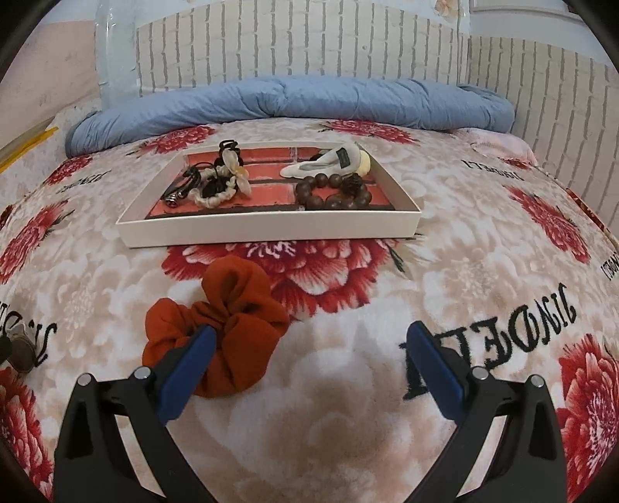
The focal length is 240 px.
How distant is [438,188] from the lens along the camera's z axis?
344 mm

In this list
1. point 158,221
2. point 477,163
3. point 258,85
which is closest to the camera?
point 158,221

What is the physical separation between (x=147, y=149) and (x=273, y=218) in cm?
58.6

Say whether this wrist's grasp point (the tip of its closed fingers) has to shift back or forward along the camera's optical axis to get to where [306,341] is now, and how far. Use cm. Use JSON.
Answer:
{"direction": "forward", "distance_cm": 3.0}

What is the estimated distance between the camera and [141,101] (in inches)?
24.83

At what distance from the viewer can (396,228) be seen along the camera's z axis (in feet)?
0.788

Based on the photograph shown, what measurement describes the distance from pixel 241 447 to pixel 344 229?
20.3 cm

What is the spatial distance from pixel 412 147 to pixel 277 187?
1.279ft

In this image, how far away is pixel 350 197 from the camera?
0.299 metres

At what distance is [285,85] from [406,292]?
31.50 inches

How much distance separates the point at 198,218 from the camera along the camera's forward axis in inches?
7.94

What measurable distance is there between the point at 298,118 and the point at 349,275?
0.676 m

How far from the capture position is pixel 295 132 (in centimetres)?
54.9

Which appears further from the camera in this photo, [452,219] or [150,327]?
[452,219]

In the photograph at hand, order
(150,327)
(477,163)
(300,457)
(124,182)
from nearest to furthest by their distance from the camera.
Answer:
(300,457)
(150,327)
(124,182)
(477,163)

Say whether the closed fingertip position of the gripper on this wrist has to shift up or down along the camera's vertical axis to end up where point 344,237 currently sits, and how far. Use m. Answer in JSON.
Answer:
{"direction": "up", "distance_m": 0.053}

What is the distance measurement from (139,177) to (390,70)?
1.242m

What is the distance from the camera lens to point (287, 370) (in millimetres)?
142

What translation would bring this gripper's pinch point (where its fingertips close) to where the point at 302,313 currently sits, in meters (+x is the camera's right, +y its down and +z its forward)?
(-0.007, 0.009, 0.048)

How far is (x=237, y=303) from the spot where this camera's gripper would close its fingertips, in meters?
0.044

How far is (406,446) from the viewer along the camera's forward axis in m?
0.098

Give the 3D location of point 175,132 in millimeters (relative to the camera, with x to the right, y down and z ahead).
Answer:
(-446, -400, 619)

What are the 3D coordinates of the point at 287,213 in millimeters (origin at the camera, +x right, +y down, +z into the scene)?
(-20, -37, 211)

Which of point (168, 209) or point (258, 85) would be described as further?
point (258, 85)

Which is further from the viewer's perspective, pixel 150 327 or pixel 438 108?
pixel 438 108

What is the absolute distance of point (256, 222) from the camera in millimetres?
214

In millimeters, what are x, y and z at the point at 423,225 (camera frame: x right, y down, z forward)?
(141, -35, 272)
